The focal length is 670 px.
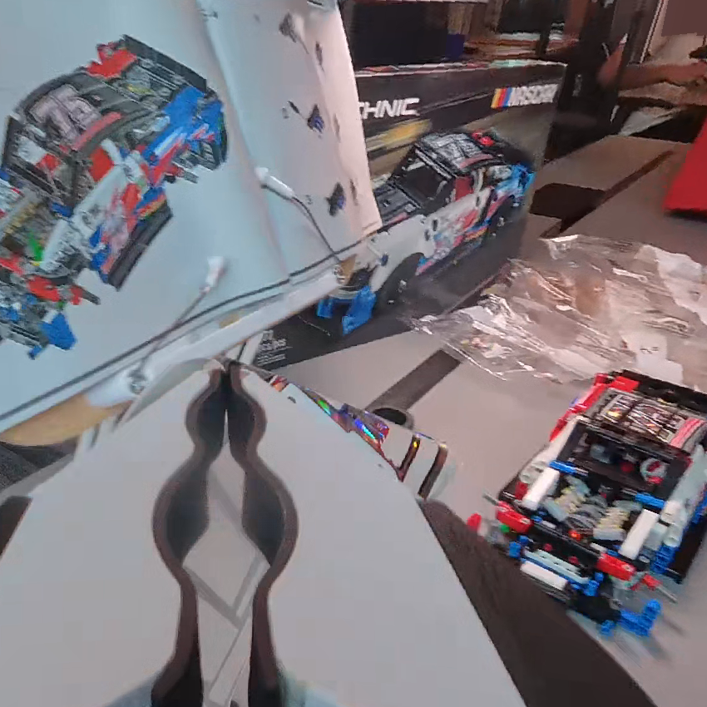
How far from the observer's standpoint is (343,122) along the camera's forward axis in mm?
578

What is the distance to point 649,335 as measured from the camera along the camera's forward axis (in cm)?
70.9

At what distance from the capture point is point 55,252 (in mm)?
282

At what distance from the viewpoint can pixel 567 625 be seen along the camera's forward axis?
0.080m

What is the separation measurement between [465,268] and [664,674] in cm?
50.0

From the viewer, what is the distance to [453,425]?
0.621 metres

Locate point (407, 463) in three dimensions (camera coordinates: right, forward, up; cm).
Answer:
(3.2, 46.0, -7.7)

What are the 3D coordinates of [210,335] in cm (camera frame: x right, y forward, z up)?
(-7.8, 34.8, 0.8)

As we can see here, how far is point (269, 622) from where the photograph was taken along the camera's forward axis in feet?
0.241

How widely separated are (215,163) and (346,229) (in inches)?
4.81

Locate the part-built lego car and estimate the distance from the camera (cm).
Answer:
(624, 496), 49.0 cm

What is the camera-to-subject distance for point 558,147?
1.789 meters

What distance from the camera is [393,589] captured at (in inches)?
3.19
